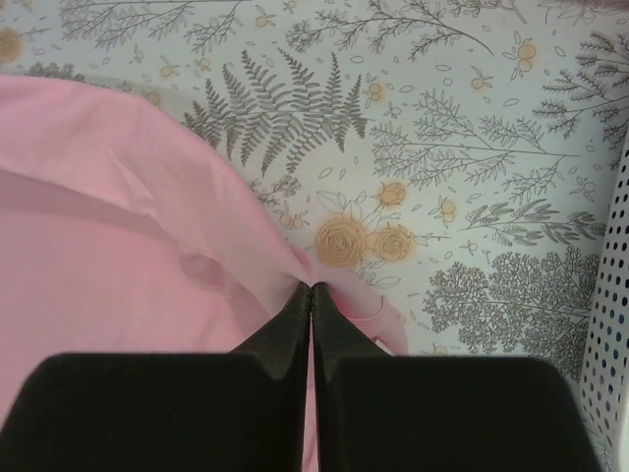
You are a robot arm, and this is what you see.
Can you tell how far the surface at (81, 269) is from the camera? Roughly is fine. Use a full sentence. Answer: The camera is separated from the surface at (81, 269) by 29 cm.
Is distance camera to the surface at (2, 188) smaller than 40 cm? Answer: yep
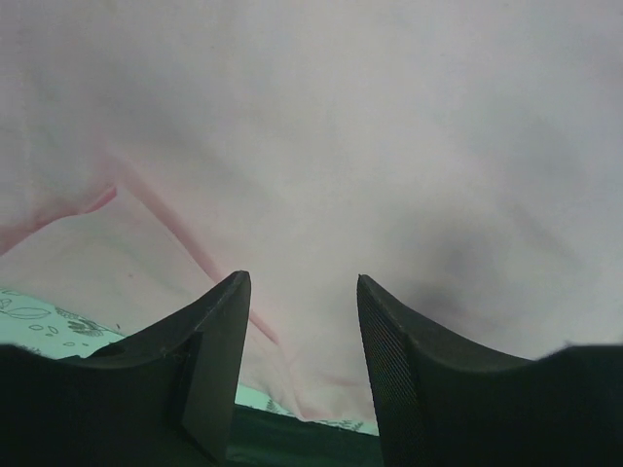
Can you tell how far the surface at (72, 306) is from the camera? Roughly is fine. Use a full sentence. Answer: The camera is separated from the surface at (72, 306) by 22 cm.
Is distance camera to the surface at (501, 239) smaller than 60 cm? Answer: yep
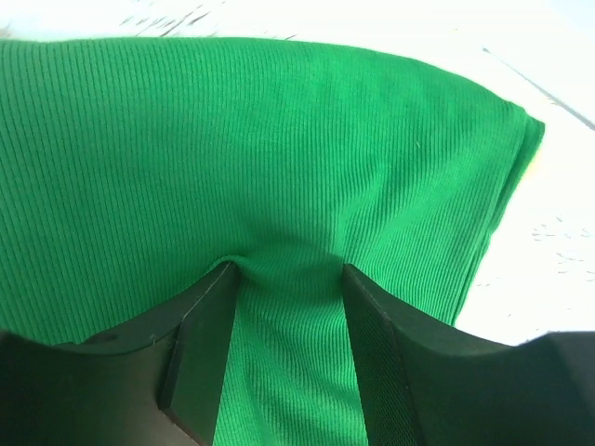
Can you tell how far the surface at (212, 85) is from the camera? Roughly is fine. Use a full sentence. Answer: The camera is separated from the surface at (212, 85) by 13 cm.
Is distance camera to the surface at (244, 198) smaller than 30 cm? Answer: yep
